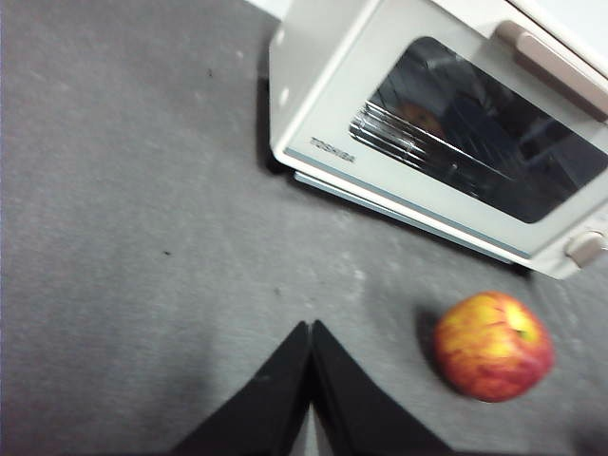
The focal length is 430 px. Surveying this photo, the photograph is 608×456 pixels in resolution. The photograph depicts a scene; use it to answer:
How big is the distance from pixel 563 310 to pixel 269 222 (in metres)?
0.391

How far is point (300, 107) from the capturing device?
32.2cm

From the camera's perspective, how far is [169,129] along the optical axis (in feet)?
1.130

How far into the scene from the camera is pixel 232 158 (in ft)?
1.189

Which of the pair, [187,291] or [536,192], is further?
[536,192]

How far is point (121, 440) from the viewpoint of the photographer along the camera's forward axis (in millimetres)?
186

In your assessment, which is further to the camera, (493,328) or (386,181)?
(386,181)

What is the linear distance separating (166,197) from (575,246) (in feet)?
1.307

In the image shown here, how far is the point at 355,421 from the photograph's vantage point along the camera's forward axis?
8.2cm

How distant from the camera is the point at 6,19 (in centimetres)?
32.8

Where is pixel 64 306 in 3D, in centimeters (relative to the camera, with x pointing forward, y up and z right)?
(21.0, -3.8, -12.0)

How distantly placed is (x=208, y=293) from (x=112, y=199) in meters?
0.084

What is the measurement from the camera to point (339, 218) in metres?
0.387

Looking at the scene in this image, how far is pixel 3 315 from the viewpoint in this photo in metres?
0.193

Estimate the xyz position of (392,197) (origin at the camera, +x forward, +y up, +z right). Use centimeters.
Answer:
(38.7, 2.8, 7.3)

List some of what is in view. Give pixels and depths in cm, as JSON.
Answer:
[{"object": "apple", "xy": [493, 347], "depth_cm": 28.3}]

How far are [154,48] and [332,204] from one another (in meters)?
0.227

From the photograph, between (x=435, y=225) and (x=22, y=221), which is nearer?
(x=22, y=221)
